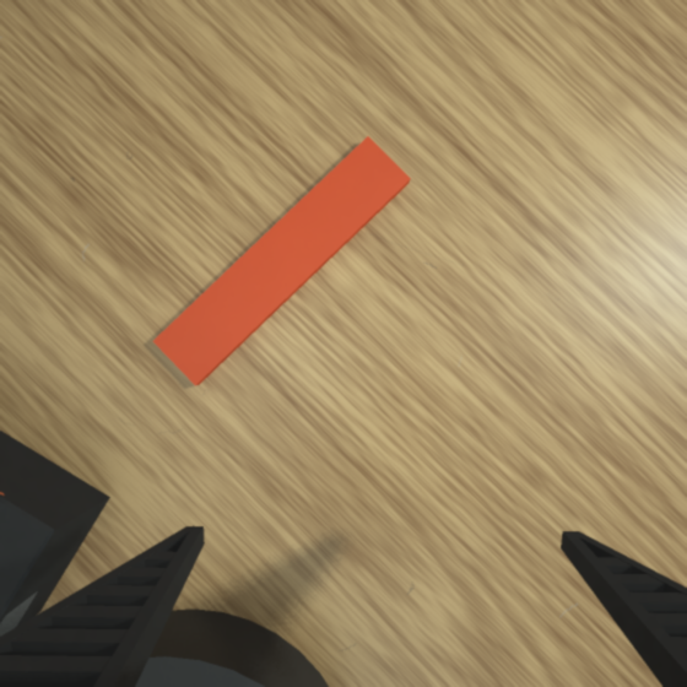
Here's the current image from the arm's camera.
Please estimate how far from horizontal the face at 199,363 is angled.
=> 0 degrees
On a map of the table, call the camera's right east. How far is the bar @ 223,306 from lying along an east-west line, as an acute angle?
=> 44 degrees
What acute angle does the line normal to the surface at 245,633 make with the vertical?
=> 90 degrees
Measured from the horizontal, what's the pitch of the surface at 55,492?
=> 90 degrees
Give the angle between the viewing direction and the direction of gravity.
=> 2 degrees
